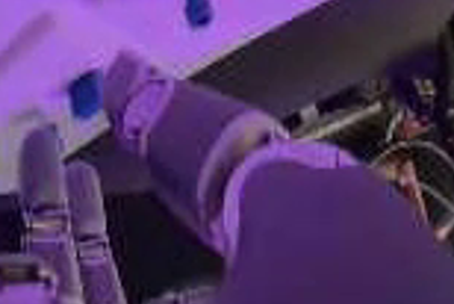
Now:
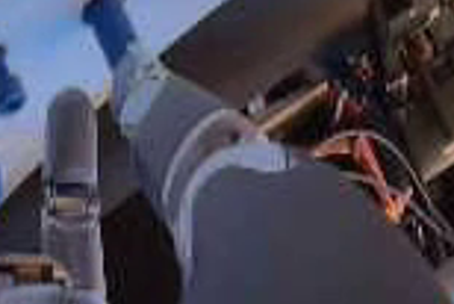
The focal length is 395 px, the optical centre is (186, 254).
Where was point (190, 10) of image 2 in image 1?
out of view
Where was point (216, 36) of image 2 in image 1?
[321, 25]
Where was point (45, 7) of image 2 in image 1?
out of view
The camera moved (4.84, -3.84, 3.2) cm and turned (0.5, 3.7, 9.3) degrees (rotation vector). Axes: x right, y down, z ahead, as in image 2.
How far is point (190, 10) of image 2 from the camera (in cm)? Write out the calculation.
Match in image 1: out of view, so can't triangulate
Depth by eye ≈ 22.2 cm
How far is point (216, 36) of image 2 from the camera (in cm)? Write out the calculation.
Match in image 1: (321, 25)
Lens distortion: too large to triangulate
Depth by eye ≈ 29.6 cm
